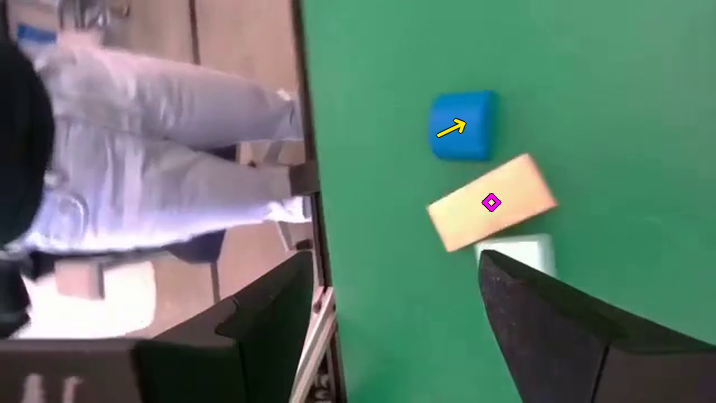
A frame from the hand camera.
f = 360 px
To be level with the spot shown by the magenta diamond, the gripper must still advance 9.0 cm.
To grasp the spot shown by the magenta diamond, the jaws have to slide right.
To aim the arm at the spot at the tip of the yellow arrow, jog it 4.6 cm right and 2.7 cm up.
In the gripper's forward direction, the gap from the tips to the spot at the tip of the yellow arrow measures 10.4 cm.
